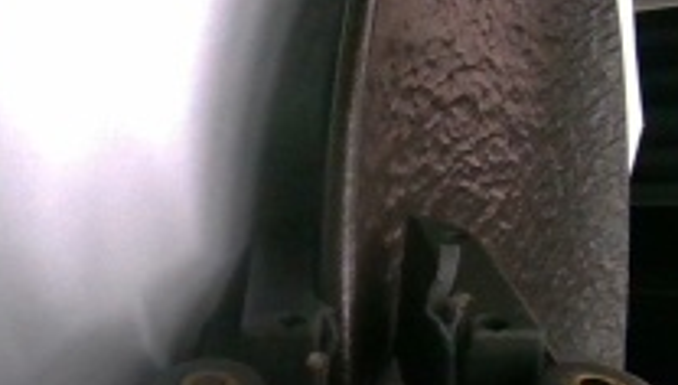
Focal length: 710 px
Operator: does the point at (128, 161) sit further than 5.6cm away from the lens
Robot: yes
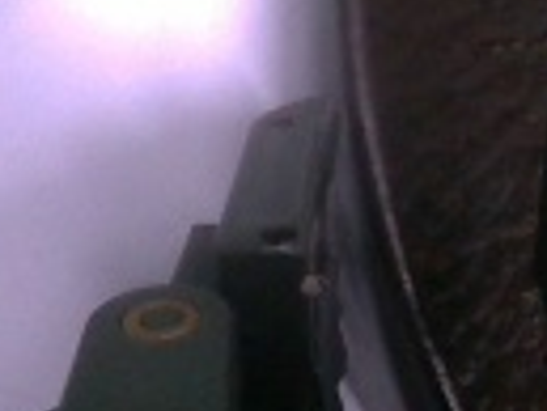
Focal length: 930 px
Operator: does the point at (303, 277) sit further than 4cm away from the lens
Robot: yes
